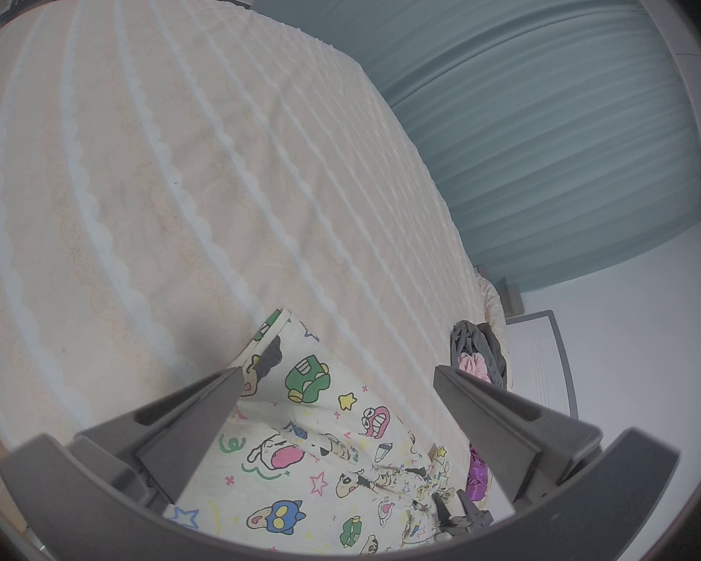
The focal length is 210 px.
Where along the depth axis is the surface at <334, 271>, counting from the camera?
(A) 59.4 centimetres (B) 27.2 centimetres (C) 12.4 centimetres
B
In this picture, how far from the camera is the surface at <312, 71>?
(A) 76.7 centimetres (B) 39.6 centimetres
B
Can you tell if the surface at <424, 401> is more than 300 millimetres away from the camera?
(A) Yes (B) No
A
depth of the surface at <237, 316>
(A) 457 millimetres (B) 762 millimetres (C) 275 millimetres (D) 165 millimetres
D
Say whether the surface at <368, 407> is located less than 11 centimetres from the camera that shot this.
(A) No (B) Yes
A
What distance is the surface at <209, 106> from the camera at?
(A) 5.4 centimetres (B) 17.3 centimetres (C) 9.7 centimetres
B
